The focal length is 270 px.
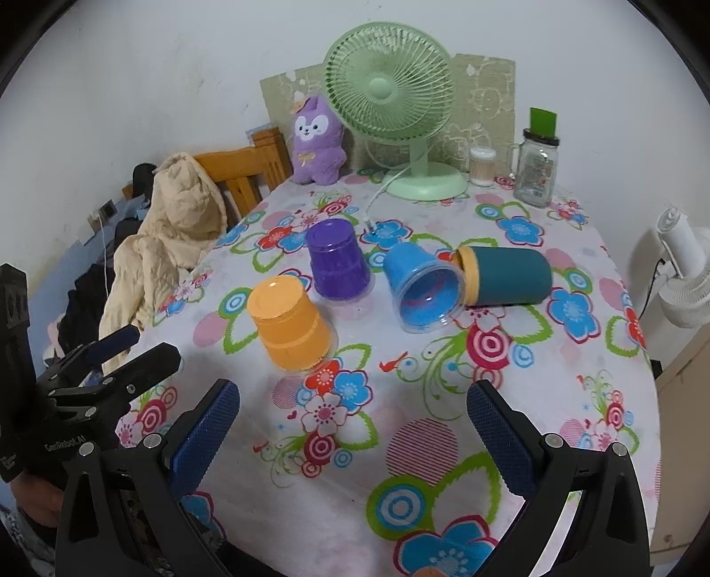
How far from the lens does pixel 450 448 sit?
0.625ft

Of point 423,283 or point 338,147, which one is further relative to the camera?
point 338,147

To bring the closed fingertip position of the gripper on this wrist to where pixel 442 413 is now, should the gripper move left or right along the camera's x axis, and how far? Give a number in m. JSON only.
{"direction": "right", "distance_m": 0.076}

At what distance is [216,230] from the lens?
2.631ft

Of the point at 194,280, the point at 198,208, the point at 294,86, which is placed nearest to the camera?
the point at 194,280

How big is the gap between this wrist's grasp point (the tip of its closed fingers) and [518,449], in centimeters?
8.2

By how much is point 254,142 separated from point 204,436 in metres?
0.730

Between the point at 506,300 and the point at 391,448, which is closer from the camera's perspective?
the point at 391,448

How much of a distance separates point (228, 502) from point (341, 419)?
0.135 meters

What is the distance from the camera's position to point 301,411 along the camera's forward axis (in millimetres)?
235

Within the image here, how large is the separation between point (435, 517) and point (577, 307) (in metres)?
0.282

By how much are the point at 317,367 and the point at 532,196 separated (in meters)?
0.470

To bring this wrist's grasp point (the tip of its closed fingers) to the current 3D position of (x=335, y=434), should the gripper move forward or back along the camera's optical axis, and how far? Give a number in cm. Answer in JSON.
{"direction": "forward", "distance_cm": 8.7}

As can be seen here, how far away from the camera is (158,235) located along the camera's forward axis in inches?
25.53

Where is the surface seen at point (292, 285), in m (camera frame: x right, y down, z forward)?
(-0.052, -0.016, 0.233)

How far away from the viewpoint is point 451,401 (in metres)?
0.219

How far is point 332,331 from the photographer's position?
294 mm

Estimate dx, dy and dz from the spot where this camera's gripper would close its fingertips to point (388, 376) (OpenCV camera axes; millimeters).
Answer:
(32, 31, 118)

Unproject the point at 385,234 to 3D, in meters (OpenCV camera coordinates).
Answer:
(0.049, -0.106, 0.404)

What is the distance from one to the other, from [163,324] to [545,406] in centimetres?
50.1

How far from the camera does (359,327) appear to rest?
292 mm

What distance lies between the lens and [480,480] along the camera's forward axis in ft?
0.543

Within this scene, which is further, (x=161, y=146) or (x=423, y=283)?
(x=161, y=146)

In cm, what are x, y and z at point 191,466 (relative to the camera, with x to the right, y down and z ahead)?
(-5.1, 5.1, 6.4)

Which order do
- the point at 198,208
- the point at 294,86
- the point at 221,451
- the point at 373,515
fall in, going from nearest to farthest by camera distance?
the point at 373,515 < the point at 221,451 < the point at 294,86 < the point at 198,208

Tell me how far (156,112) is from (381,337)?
1.056 meters

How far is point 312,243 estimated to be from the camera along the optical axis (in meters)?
0.275
